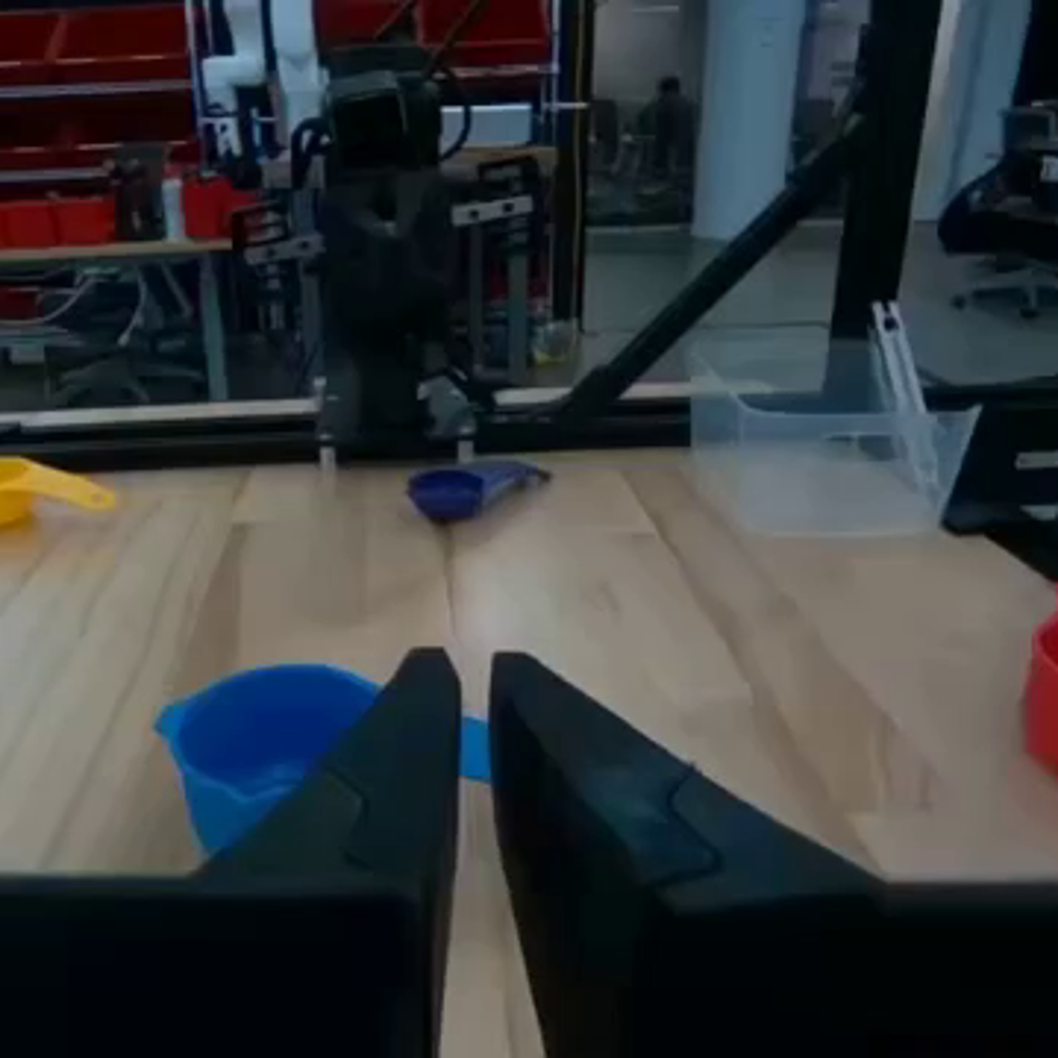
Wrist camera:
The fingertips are 0.193 metres off the table.
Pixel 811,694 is 0.000 metres above the table.
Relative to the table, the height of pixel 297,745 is 0.017 metres.
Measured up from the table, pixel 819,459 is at 0.046 metres.
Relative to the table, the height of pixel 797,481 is 0.031 metres.
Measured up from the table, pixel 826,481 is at 0.031 metres.
